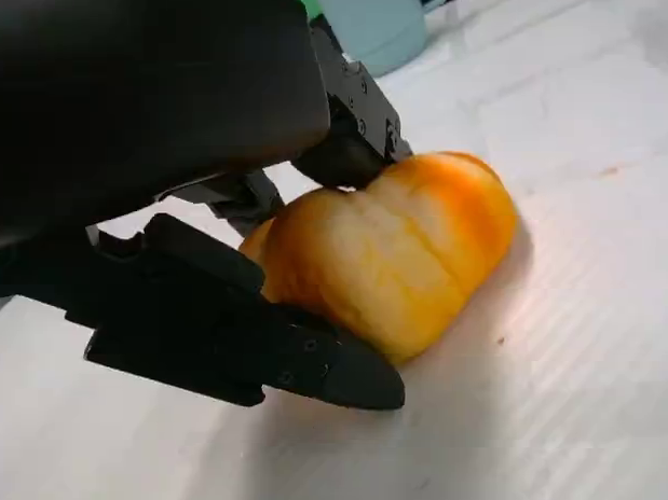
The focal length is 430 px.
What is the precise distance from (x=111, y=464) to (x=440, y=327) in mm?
147

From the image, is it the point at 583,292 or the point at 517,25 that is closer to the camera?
the point at 583,292

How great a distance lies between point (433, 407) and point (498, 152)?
0.12 m

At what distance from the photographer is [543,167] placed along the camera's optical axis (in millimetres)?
167

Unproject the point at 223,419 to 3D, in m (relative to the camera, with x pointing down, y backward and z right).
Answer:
(0.064, -0.157, -0.041)

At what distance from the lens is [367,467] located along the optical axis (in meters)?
0.11

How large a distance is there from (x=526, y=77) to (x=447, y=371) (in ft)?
0.59

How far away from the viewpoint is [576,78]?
20.1 cm

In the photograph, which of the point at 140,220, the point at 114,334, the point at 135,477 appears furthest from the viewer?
the point at 140,220

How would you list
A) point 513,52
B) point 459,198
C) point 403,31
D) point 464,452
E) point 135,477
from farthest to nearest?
point 403,31
point 513,52
point 135,477
point 459,198
point 464,452

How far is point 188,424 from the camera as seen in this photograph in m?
0.17

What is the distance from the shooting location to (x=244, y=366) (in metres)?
0.09

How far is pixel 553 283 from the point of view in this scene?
126 mm

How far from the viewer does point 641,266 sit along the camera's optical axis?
11.4cm

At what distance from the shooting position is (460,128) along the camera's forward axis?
224 millimetres

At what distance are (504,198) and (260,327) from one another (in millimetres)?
87

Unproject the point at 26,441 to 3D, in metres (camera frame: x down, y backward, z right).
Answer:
(0.102, -0.224, -0.163)

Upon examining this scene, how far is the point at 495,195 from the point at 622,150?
6.1cm

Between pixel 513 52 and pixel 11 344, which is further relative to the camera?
pixel 11 344

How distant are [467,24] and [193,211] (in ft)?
0.91

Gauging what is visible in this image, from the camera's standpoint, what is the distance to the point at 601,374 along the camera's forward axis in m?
0.10

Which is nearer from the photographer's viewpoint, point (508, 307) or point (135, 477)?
point (508, 307)

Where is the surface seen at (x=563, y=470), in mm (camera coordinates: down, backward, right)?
(48, -90, 49)
